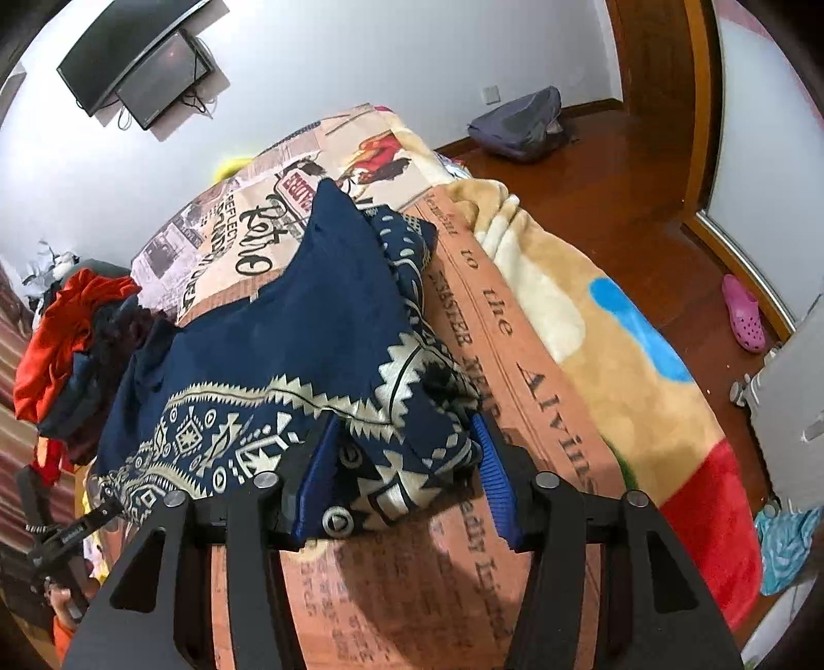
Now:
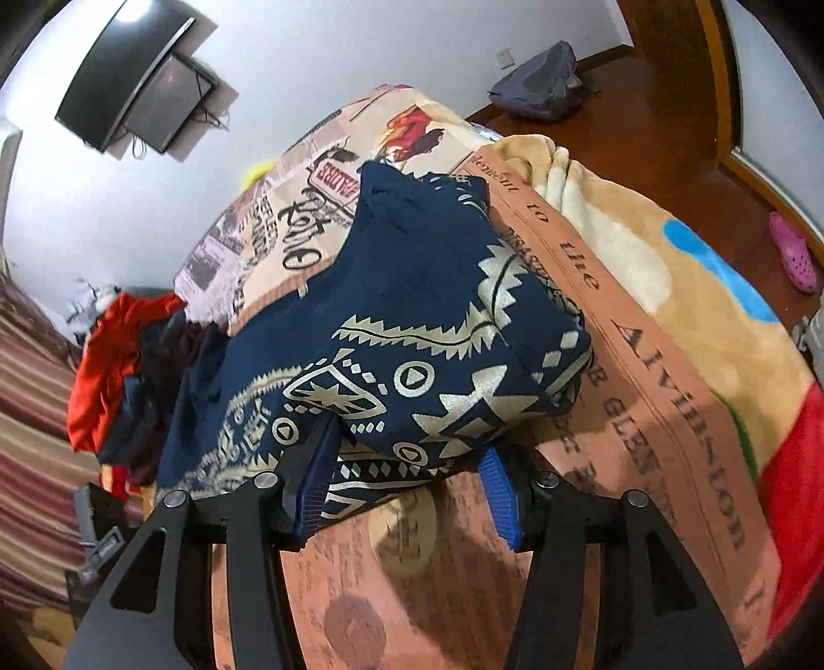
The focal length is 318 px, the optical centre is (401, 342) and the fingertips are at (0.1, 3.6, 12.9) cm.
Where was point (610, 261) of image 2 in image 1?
[529, 309]
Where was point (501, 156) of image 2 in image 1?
[452, 197]
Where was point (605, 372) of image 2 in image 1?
[500, 410]
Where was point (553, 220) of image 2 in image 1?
[482, 267]
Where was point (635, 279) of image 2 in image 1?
[549, 329]
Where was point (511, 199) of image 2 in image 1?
[448, 242]
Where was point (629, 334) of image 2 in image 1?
[531, 377]
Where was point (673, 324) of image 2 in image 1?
[576, 375]
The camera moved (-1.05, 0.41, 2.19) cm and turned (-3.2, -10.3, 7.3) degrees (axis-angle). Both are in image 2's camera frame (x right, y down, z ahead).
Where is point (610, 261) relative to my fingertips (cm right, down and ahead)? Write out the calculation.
Same point in image 1: (529, 309)
Lens distortion: too large to triangulate
Estimated depth ~ 15.2 cm
Right of the camera ~ 12.2 cm
Down from the camera ~ -4.7 cm
Offset = (right, down, depth) - fingertips = (12.2, -4.7, 15.2) - (0.1, 3.6, 12.9) = (12.1, -8.3, 2.3) cm
Between the fingers? no
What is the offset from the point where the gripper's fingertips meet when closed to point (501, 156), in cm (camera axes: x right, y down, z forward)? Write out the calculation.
Same point in image 1: (452, 197)
Lens distortion: too large to triangulate
Estimated depth ~ 24.9 cm
Right of the camera ~ 9.3 cm
Down from the camera ~ -17.4 cm
Offset = (right, down, depth) - fingertips = (9.3, -17.4, 24.9) - (0.1, 3.6, 12.9) = (9.2, -21.0, 12.0) cm
Between the fingers? no
